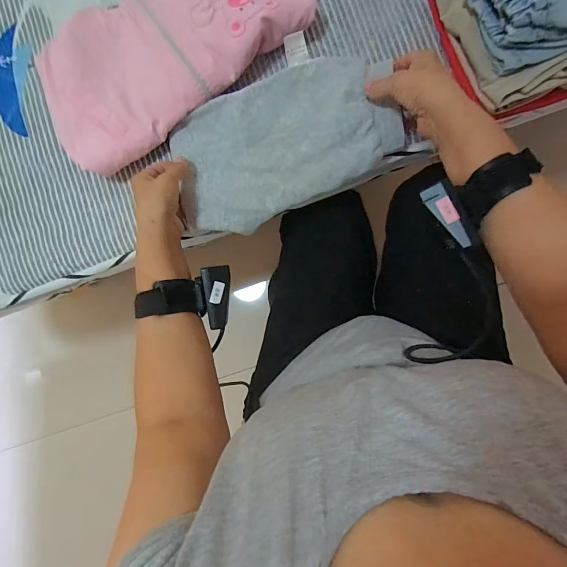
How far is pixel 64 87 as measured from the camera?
0.44m

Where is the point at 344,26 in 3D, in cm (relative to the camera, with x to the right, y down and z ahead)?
(8.1, -34.1, 45.9)

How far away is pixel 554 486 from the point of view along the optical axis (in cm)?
17.6

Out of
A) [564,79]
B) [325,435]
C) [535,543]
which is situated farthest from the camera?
[564,79]

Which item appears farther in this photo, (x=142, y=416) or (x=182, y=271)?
(x=182, y=271)

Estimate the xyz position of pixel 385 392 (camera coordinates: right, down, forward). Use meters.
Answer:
(0.078, 0.083, 0.264)

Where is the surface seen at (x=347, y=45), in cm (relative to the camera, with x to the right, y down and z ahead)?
(8.4, -31.3, 45.5)

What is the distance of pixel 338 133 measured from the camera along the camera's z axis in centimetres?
41.3

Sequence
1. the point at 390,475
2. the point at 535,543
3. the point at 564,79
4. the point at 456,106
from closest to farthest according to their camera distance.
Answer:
the point at 535,543 < the point at 390,475 < the point at 456,106 < the point at 564,79

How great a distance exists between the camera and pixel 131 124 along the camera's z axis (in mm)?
432

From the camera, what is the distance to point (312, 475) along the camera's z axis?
0.689 ft

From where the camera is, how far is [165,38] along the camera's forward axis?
432mm

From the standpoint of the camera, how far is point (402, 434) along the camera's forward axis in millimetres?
234

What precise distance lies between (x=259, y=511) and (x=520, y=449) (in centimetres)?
15.3

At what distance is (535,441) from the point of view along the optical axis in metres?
0.20

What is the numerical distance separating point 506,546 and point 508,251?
0.750ft

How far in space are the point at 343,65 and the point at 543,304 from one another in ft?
1.08

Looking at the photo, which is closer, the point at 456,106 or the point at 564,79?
the point at 456,106

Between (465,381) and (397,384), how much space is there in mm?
48

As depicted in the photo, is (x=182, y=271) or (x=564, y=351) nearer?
(x=564, y=351)

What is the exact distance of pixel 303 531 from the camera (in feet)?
0.61

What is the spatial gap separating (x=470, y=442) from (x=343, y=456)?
78 mm

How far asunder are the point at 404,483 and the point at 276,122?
0.40 metres
